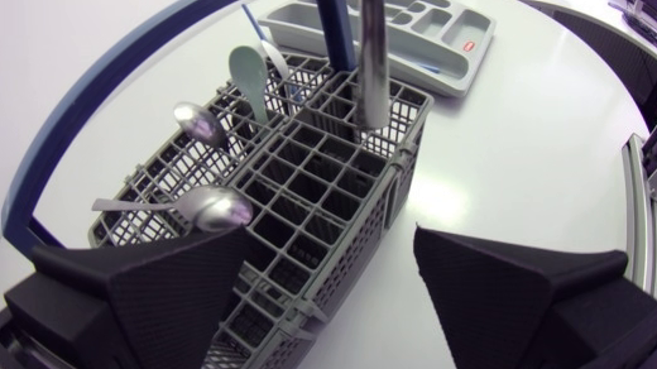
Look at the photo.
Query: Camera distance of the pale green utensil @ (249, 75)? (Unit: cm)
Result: 16.9 centimetres
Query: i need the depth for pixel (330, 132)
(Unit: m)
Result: 0.183 metres
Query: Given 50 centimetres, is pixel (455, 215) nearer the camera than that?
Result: Yes
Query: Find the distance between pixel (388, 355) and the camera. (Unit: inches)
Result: 7.7 inches
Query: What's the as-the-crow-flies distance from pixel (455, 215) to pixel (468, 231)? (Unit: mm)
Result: 21 millimetres
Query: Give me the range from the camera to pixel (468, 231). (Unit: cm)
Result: 24.6 centimetres
